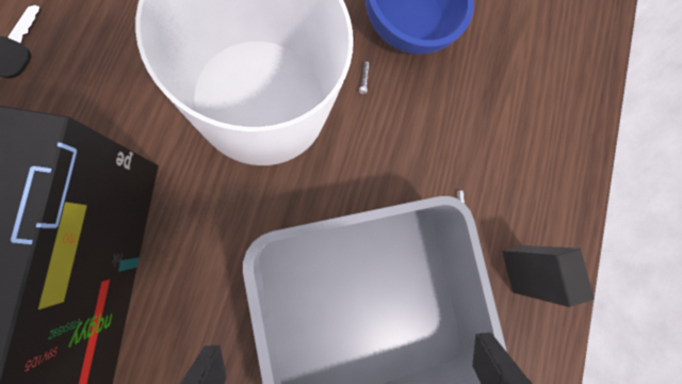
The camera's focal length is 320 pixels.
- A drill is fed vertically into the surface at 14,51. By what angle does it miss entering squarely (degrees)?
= 0
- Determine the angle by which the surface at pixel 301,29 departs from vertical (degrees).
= 2
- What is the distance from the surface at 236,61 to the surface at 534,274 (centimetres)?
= 25.9
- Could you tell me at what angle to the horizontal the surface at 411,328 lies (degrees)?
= 0
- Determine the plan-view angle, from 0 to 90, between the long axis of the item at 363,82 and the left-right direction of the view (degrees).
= 82
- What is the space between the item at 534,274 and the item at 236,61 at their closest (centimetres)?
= 16.7
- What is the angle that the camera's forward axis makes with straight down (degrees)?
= 13
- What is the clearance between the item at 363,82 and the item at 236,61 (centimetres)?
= 2.6
